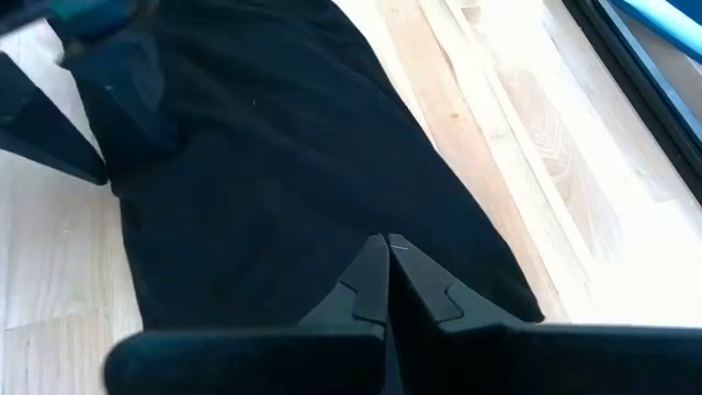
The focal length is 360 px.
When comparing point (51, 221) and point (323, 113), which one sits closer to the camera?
point (51, 221)

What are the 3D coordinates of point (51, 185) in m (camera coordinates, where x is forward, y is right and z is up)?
(0.210, -0.179, 0.008)

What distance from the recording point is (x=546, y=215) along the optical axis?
27.9cm

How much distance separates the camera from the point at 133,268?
19.9 centimetres

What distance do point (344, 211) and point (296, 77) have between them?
4.36 inches

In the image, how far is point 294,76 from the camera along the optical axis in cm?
26.6

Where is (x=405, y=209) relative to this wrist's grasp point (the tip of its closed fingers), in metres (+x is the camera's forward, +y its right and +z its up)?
(0.135, 0.027, 0.012)

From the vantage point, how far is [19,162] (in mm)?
211

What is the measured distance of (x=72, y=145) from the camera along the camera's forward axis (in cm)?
18.8

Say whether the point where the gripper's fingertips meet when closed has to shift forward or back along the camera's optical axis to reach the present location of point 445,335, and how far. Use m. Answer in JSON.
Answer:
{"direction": "back", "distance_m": 0.052}

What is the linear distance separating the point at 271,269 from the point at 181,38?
0.185m

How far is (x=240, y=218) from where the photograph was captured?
21.6 centimetres

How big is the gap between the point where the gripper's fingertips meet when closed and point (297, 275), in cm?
11.4

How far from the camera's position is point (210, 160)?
22.5cm

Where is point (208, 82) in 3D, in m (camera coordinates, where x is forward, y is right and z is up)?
(0.251, -0.100, 0.082)

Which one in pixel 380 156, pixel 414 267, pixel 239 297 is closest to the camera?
pixel 414 267

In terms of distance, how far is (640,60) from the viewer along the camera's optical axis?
362 mm

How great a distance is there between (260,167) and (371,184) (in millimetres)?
75

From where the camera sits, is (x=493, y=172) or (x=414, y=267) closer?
(x=414, y=267)

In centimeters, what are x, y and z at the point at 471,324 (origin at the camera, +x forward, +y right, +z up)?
(5.7, 1.9, -2.0)

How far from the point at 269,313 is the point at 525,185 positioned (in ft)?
0.721

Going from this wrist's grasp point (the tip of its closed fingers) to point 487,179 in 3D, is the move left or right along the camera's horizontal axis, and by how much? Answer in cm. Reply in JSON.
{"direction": "right", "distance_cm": 9.7}

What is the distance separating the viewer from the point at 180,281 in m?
0.195

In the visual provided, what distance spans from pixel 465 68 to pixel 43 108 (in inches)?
12.20

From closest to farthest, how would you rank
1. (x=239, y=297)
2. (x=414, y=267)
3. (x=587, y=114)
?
(x=414, y=267)
(x=239, y=297)
(x=587, y=114)

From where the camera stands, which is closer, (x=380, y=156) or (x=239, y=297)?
(x=239, y=297)

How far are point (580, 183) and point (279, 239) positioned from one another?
10.10 inches
